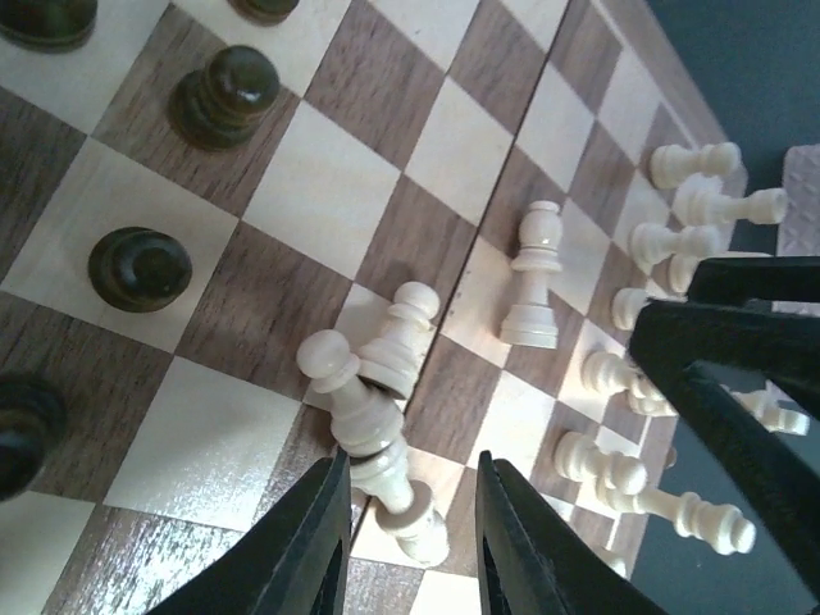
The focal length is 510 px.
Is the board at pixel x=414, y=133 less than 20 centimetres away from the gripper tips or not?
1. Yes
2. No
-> 1
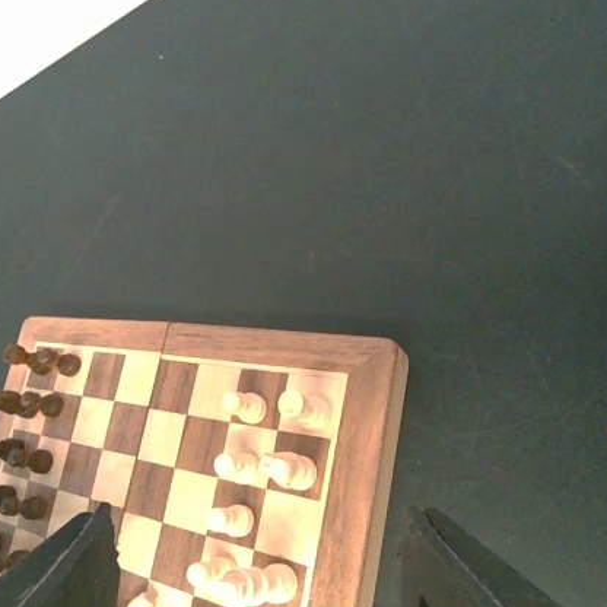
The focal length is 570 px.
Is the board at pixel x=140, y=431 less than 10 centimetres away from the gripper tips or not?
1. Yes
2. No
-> 2
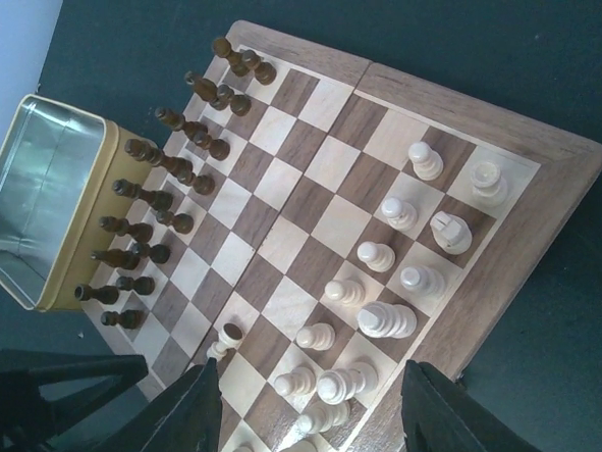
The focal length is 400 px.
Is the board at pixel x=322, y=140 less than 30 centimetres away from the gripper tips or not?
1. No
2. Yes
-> 2
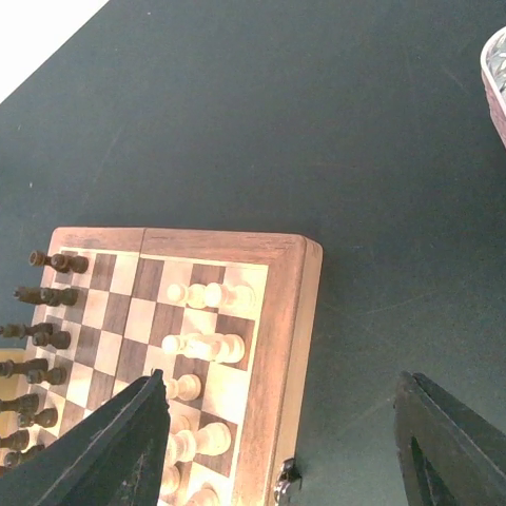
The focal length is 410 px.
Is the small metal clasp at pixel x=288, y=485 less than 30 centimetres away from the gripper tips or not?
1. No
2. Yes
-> 2
